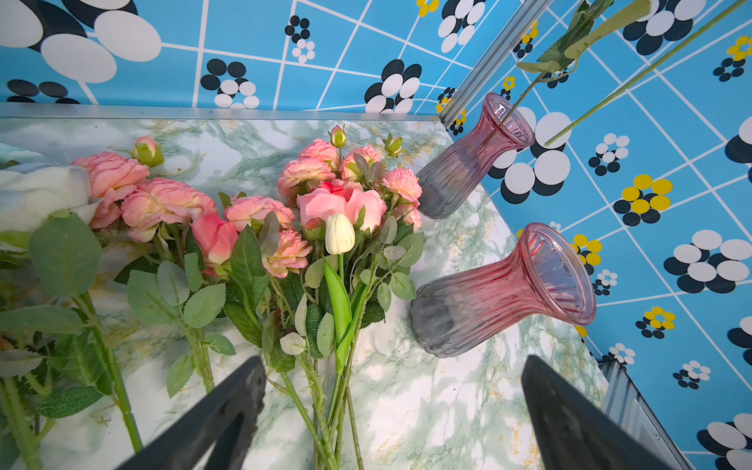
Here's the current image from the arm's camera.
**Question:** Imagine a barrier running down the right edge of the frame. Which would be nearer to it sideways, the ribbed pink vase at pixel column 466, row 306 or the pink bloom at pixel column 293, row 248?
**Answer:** the ribbed pink vase

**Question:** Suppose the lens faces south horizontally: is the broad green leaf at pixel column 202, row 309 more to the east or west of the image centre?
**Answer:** east

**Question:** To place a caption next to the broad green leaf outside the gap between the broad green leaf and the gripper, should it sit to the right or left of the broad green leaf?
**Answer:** left

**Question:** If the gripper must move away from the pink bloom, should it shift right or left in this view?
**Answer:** right

